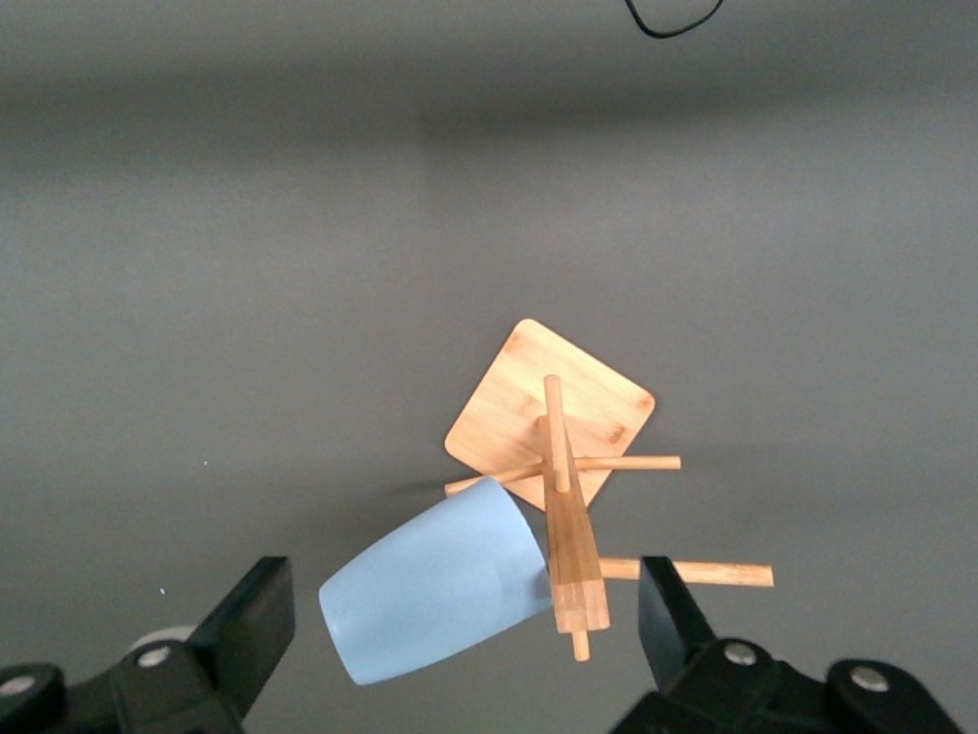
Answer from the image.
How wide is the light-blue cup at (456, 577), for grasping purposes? about 2.7 inches
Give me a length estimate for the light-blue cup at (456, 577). about 4.2 inches
